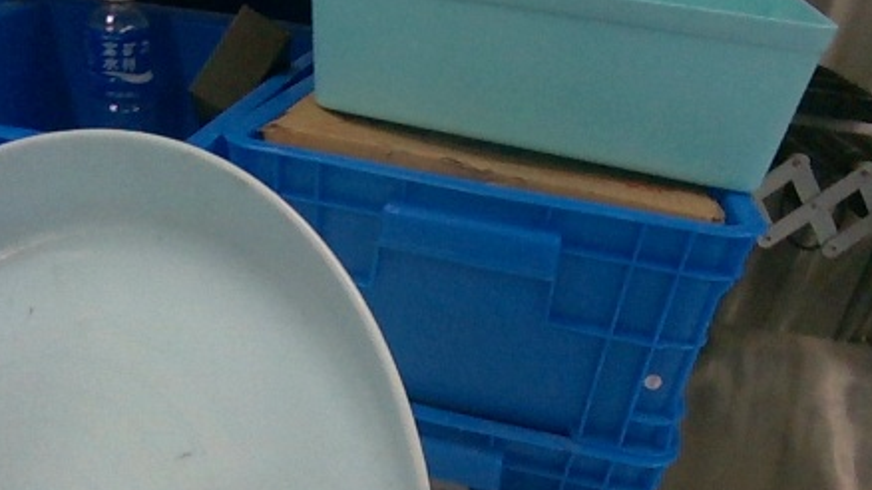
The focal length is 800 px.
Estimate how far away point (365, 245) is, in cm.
48.9
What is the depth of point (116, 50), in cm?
73.4
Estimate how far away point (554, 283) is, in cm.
47.0
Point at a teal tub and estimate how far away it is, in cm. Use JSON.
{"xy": [671, 76], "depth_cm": 46.8}
